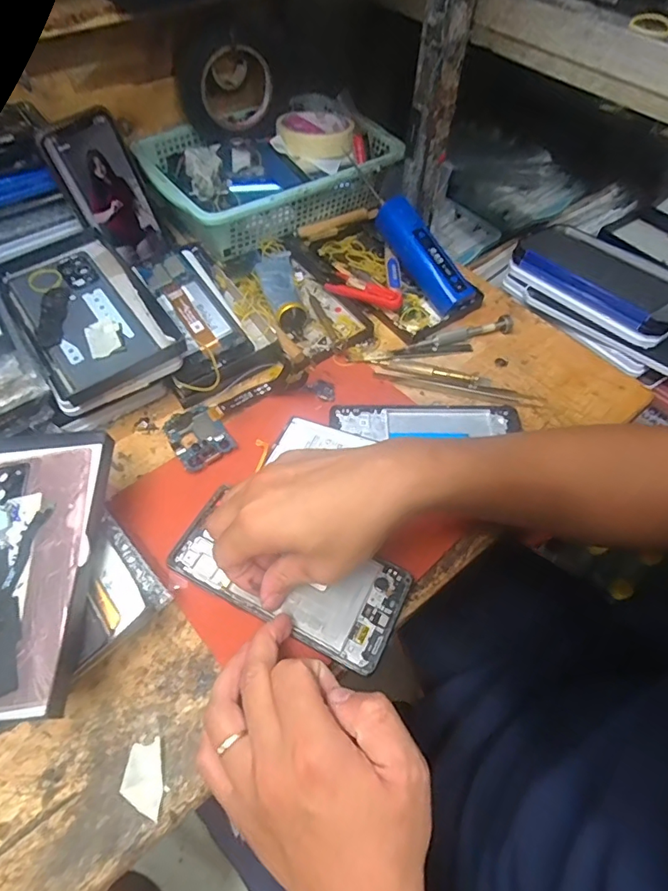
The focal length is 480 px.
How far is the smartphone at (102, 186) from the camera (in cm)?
47.9
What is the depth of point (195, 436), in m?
0.411
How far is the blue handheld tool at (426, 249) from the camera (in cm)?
50.2
